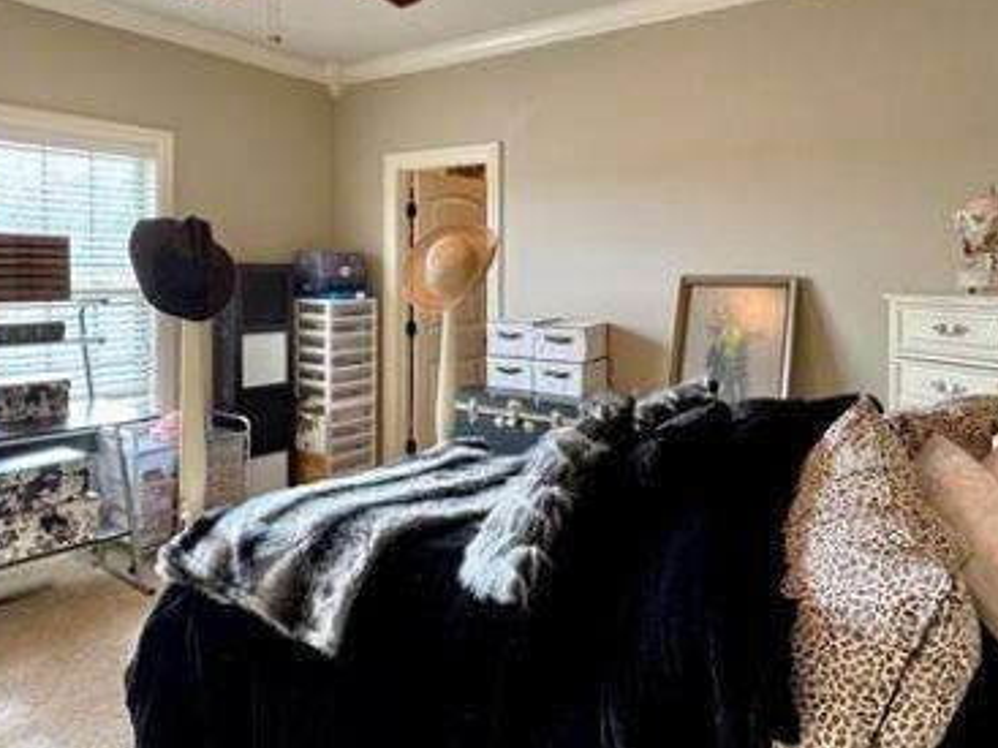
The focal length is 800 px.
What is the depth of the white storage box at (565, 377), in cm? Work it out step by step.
Edges: (531, 381), (608, 378)
Actual span ≈ 37.4 cm
Apparent span = √((608 − 531)² + (381 − 378)²) = 77 px
Depth = focal length × actual span / apparent span = 800 × 37.4 / 77 = 388.6 cm
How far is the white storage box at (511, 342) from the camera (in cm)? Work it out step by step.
Edges: (486, 340), (535, 340)
Actual span ≈ 24.9 cm
Apparent span = 535 − 486 = 49 px
Depth = focal length × actual span / apparent span = 800 × 24.9 / 49 = 406.5 cm
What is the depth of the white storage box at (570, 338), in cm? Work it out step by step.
Edges: (532, 339), (609, 343)
Actual span ≈ 37.4 cm
Apparent span = √((609 − 532)² + (343 − 339)²) = 77 px
Depth = focal length × actual span / apparent span = 800 × 37.4 / 77 = 388.6 cm
